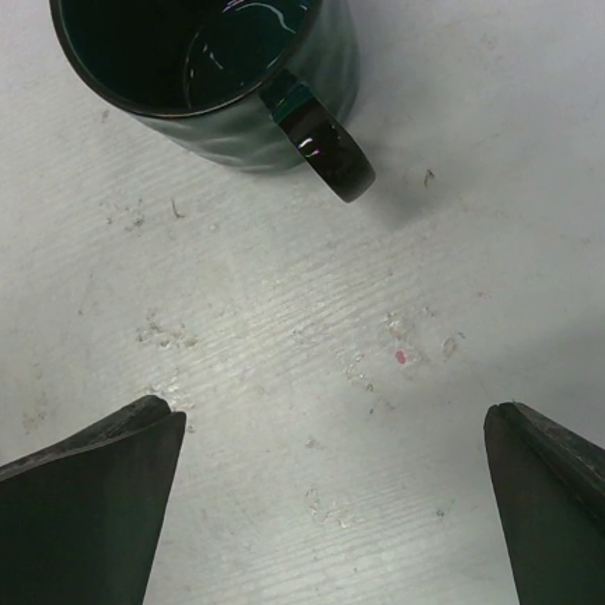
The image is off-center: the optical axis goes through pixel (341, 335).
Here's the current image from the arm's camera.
Could you estimate how far the dark green ceramic mug is from the gripper's fingertips in each direction? Please give signed x, y, z in inches, where the axes are x right, y down, z forward.
Answer:
(-1.8, -5.2, 4.4)
